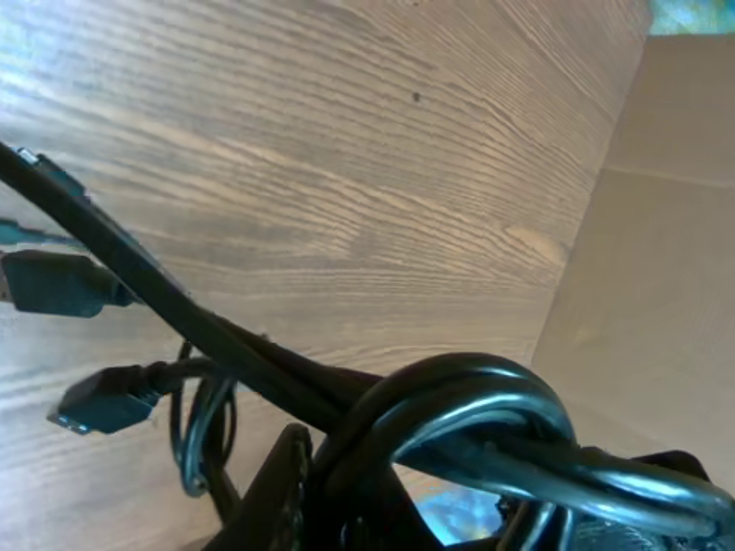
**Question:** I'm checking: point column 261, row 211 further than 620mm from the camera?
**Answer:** no

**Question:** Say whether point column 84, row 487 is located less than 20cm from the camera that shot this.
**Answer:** no

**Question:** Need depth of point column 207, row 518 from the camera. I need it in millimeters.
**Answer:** 438mm

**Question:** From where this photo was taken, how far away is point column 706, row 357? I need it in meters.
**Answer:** 0.739m

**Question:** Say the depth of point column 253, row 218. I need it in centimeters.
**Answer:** 37.3cm

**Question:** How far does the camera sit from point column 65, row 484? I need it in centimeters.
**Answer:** 32.9cm

